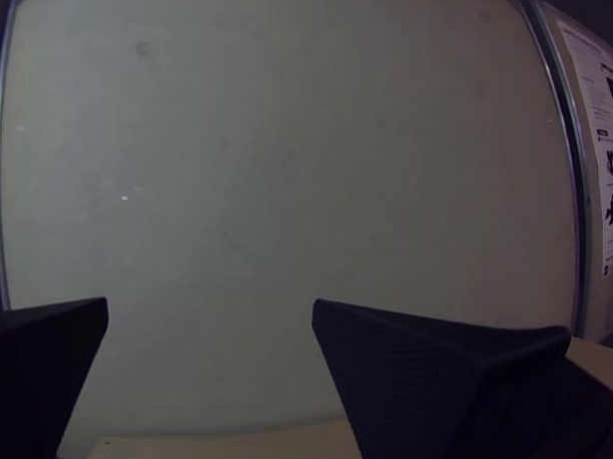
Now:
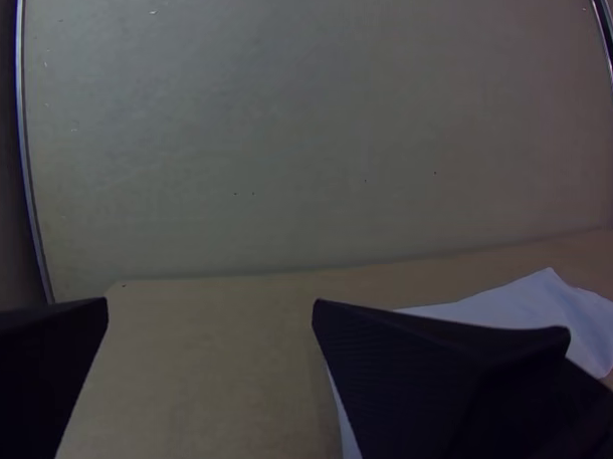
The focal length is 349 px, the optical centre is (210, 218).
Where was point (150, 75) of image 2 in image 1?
[123, 266]
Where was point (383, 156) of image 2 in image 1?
hidden
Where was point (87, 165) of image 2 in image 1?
hidden
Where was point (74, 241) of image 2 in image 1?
hidden
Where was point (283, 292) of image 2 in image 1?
out of view
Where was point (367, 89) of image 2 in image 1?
[325, 277]
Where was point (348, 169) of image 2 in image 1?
[304, 348]
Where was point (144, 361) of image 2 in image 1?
out of view
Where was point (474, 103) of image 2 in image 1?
[428, 269]
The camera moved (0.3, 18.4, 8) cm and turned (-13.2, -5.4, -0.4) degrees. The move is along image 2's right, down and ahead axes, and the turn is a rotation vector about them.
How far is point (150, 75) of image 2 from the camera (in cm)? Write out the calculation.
Match in image 1: (123, 266)
Lens distortion: too large to triangulate
Depth ~ 54.5 cm
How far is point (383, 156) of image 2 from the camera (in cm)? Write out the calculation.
Match in image 1: hidden, so can't triangulate
Depth ~ 52.4 cm
